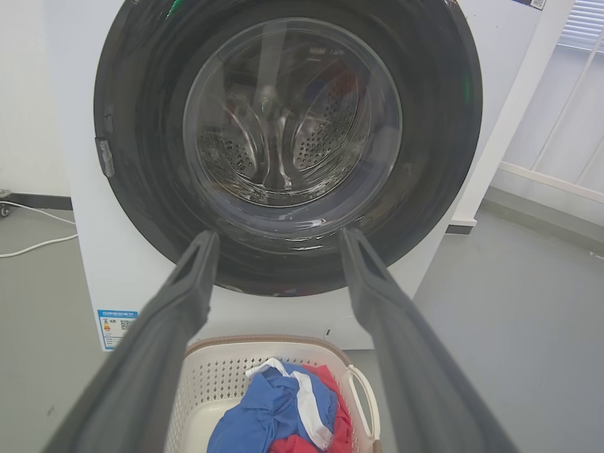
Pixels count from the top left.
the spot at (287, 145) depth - 47.4 centimetres.
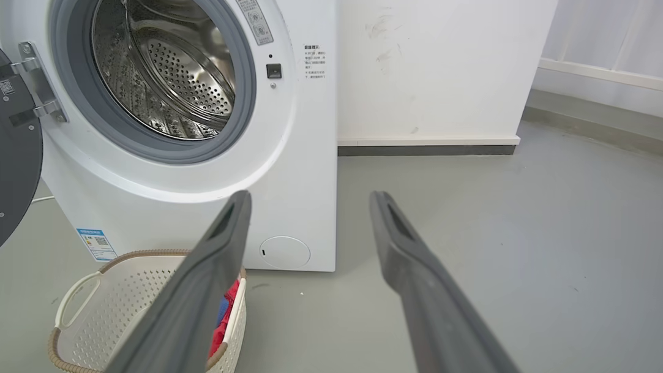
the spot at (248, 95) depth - 48.0 centimetres.
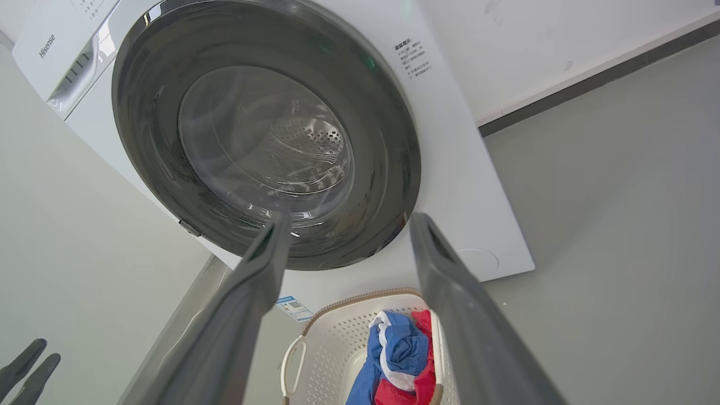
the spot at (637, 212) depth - 59.9 centimetres.
